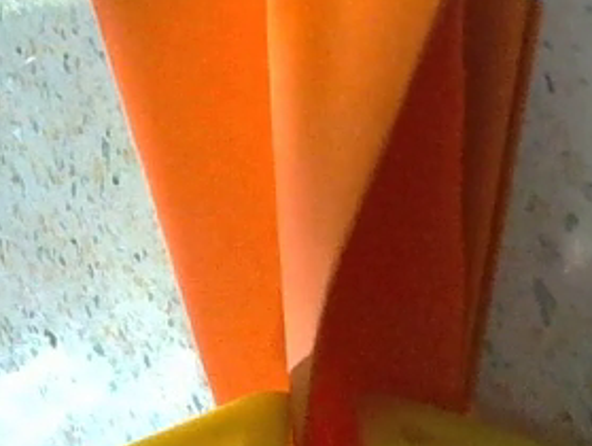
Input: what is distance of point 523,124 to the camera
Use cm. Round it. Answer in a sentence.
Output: I'd estimate 8 centimetres.
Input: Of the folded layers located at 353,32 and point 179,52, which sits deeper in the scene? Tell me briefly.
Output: point 179,52
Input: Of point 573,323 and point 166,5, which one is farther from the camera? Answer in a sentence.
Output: Point 166,5 is more distant.
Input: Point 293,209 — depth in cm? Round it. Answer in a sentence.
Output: I'd estimate 10 centimetres.
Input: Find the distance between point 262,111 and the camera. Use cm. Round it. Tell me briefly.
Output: Approximately 11 centimetres.
